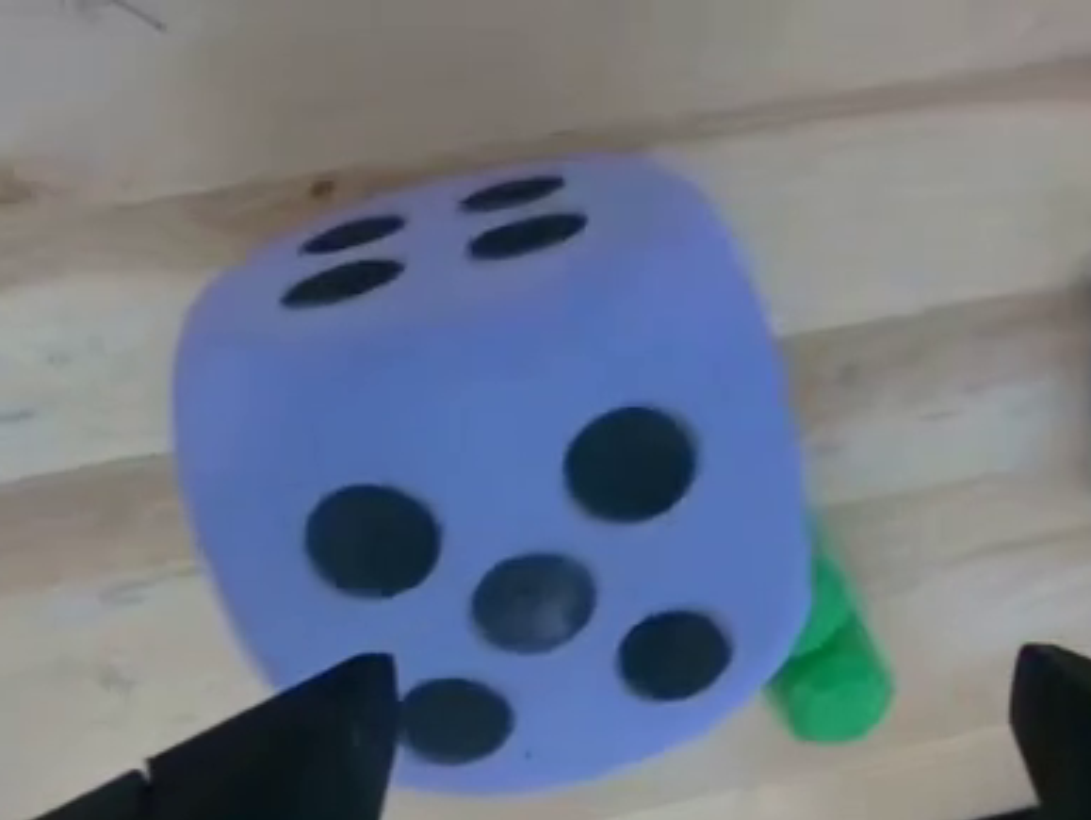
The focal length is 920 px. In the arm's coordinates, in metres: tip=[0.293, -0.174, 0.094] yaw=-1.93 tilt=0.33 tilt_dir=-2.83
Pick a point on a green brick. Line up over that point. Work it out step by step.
Green brick: at (835, 674)
Spot straight below the gripper: (665, 593)
Error right in the picture ≈ 0.052 m
Error up in the picture ≈ -0.068 m
Picture right, in the arm's axes = (cos(yaw), sin(yaw)) = (cos(-1.93), sin(-1.93)) = (-0.352, -0.936)
Picture up, in the arm's axes = (-sin(yaw), cos(yaw)) = (0.936, -0.352)
Move = error right * picture right + error up * picture up = 0.052 * (-0.352, -0.936) + (-0.068) * (0.936, -0.352) = (-0.082, -0.025) m
New position = tip + move = (0.293, -0.174) + (-0.082, -0.025) = (0.211, -0.199) m
Length of the move = sqrt((-0.082)^2 + (-0.025)^2) = 0.086 m
Lined up before moving (within 0.02 m)? 0.086 >= 0.02, so no
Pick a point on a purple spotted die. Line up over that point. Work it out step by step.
Purple spotted die: at (510, 467)
Spot straight below the gripper: (665, 593)
Error right in the picture ≈ -0.019 m
Error up in the picture ≈ 0.022 m
Picture right, in the arm's axes = (cos(yaw), sin(yaw)) = (cos(-1.93), sin(-1.93)) = (-0.352, -0.936)
Picture up, in the arm's axes = (-sin(yaw), cos(yaw)) = (0.936, -0.352)
Move = error right * picture right + error up * picture up = -0.019 * (-0.352, -0.936) + 0.022 * (0.936, -0.352) = (0.027, 0.010) m
New position = tip + move = (0.293, -0.174) + (0.027, 0.010) = (0.320, -0.164) m
Length of the move = sqrt(0.027^2 + 0.010^2) = 0.029 m
Lined up before moving (within 0.02 m)? 0.029 >= 0.02, so no
